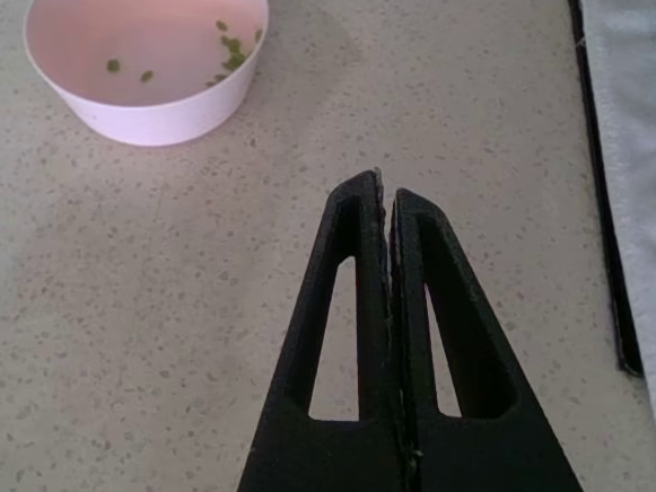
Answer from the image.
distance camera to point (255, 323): 32.4 cm.
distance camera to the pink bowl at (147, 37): 40.2 cm.
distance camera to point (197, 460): 29.6 cm.
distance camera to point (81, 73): 38.6 cm.
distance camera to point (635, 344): 32.0 cm.
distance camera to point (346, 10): 41.8 cm.
